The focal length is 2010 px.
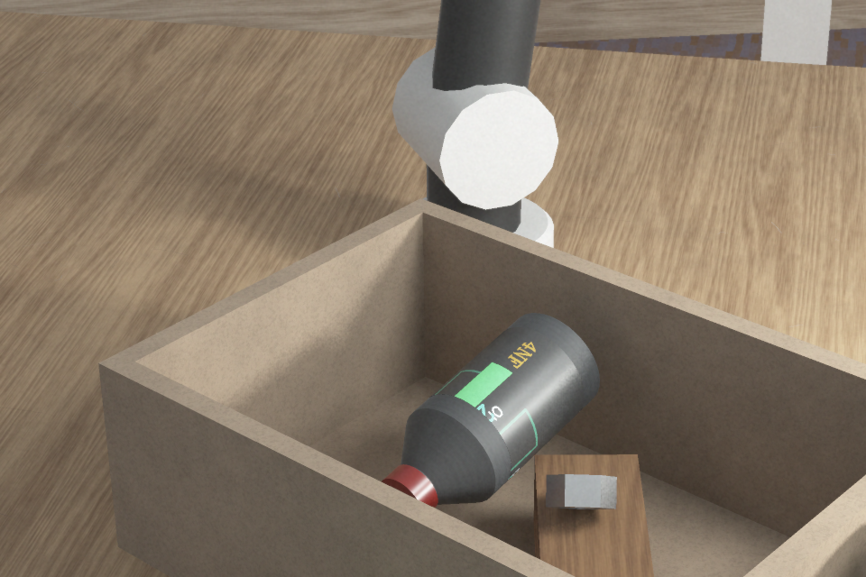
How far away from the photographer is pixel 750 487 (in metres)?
1.13

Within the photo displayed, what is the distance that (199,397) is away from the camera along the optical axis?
1.04 m

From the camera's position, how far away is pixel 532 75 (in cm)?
172.4

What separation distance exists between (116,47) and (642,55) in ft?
1.53

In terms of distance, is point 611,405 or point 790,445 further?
point 611,405

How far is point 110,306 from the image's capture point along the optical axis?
1372mm

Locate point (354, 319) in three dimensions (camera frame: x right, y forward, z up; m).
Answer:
(-0.047, 1.205, -0.019)

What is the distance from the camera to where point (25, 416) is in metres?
1.25

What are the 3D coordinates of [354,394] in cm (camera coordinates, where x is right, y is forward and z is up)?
(-4.8, 122.8, -6.5)

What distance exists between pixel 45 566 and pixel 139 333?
260 millimetres

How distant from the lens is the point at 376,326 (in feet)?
4.01

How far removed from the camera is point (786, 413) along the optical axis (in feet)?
3.58

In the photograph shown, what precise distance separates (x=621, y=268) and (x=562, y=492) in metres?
0.40

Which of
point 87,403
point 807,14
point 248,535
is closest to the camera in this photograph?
point 248,535

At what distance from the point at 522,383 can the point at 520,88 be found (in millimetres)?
297

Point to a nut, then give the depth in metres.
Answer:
(581,491), 1.038 metres

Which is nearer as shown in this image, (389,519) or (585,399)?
(389,519)

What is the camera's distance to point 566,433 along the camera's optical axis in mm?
1211
